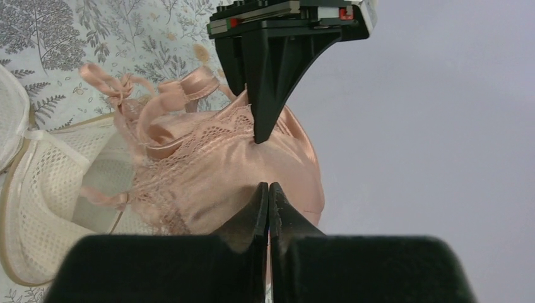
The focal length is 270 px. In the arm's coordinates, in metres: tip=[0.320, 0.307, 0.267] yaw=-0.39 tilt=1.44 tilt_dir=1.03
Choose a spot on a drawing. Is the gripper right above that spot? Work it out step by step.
Drawing: pixel (36, 20)
Spot straight below the gripper: (238, 198)
Gap right in the picture ≈ -0.137 m
Gap up in the picture ≈ 0.244 m
Picture right, in the arm's axes = (cos(yaw), sin(yaw)) = (cos(-0.39), sin(-0.39)) = (0.925, -0.380)
Picture up, in the arm's axes = (-sin(yaw), cos(yaw)) = (0.380, 0.925)
Move = gap right × picture right + gap up × picture up = -0.137 × (0.925, -0.380) + 0.244 × (0.380, 0.925) = (-0.034, 0.278) m
Goal = tip + move = (0.320, 0.307) + (-0.034, 0.278) = (0.286, 0.585) m
Length of the move = √((-0.034)² + 0.278²) = 0.280 m
Lined up (within 0.02 m)? 0.280 ≥ 0.02, so no
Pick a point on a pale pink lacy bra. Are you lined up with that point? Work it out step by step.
Pale pink lacy bra: pixel (201, 162)
Spot straight below the gripper: (238, 198)
Gap right in the picture ≈ -0.022 m
Gap up in the picture ≈ 0.019 m
Picture right, in the arm's axes = (cos(yaw), sin(yaw)) = (cos(-0.39), sin(-0.39)) = (0.925, -0.380)
Picture up, in the arm's axes = (-sin(yaw), cos(yaw)) = (0.380, 0.925)
Move = gap right × picture right + gap up × picture up = -0.022 × (0.925, -0.380) + 0.019 × (0.380, 0.925) = (-0.013, 0.026) m
Goal = tip + move = (0.320, 0.307) + (-0.013, 0.026) = (0.307, 0.333) m
Length of the move = √((-0.013)² + 0.026²) = 0.029 m
Lined up (within 0.02 m)? 0.029 ≥ 0.02, so no
